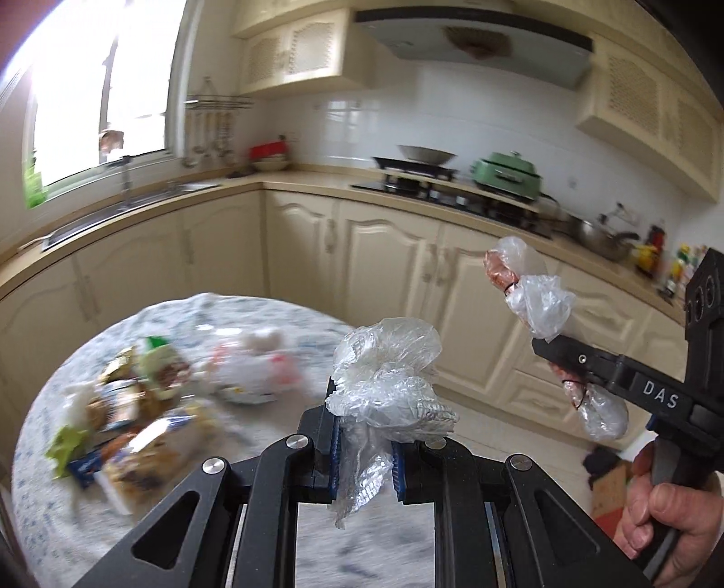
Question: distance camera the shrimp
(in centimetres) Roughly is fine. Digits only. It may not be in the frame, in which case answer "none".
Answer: none

Question: Estimate, in the real 3D scene, the distance from the point at (298,106) to the point at (351,397). (in centimetres) Roughly is fine. Digits only.
Answer: 189

Question: Which one is deeper in the image, the point at (559,178) or the green pot? It may not be in the frame, in which case answer "none".
Answer: point at (559,178)

